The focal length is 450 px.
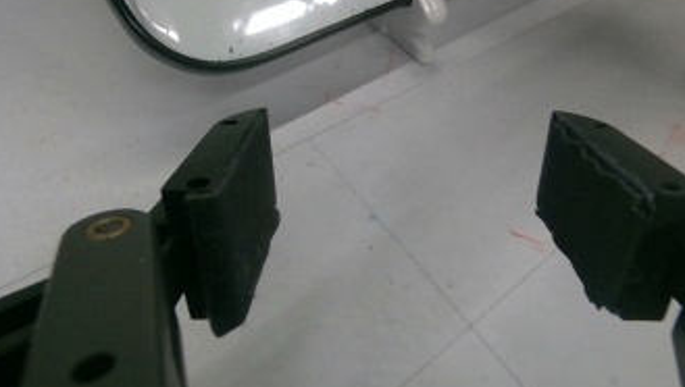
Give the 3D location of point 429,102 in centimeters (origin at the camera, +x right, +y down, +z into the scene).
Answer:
(3.9, -4.0, 19.8)

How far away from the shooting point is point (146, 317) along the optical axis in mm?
62

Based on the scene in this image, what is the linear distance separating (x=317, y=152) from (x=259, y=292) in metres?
0.059

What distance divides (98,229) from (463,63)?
0.182 meters

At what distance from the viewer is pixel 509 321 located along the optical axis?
0.145 meters

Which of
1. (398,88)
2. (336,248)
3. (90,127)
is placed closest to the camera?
(336,248)

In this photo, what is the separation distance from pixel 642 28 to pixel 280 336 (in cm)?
26.0

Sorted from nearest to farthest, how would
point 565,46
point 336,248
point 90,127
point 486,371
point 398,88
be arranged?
point 486,371
point 336,248
point 90,127
point 398,88
point 565,46

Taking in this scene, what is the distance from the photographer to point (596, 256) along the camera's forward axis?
86 mm

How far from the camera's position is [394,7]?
0.612 ft

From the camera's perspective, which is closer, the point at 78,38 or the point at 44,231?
the point at 44,231

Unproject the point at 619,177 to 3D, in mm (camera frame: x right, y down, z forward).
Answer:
(51, -3, 79)

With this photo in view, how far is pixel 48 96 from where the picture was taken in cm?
18.5

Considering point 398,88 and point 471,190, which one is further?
point 398,88

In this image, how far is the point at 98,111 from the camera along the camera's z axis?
0.599 feet

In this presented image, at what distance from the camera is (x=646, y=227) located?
73 mm

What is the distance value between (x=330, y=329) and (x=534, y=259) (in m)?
0.077

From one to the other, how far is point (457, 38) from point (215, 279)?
0.617 ft

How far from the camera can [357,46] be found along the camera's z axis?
0.215 meters

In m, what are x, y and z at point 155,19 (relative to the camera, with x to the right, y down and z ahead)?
(-0.059, -0.055, 0.147)

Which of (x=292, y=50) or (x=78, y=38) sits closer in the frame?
(x=292, y=50)

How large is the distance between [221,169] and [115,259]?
0.076 ft

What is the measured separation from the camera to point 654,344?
0.144 metres
